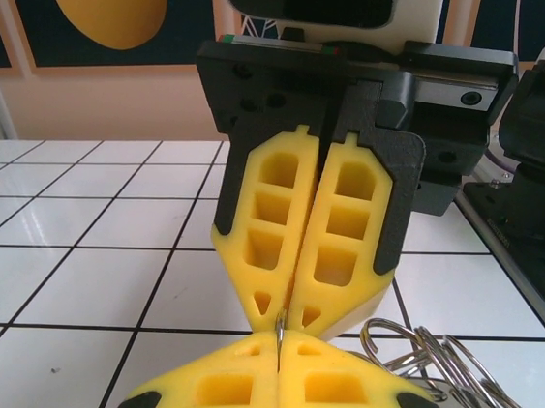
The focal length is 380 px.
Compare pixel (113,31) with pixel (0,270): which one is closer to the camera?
pixel (0,270)
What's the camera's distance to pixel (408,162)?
0.106 meters
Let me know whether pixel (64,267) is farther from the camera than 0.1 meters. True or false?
true
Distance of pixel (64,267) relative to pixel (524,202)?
0.424 meters
